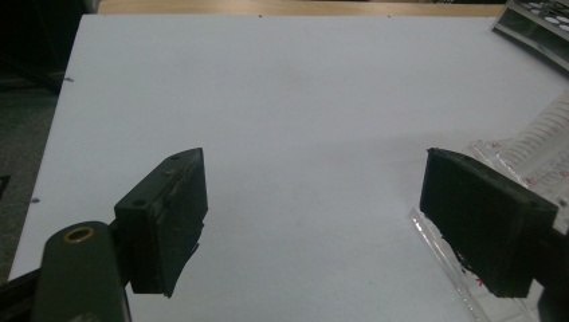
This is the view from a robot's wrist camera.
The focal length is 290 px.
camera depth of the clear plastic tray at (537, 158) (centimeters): 15
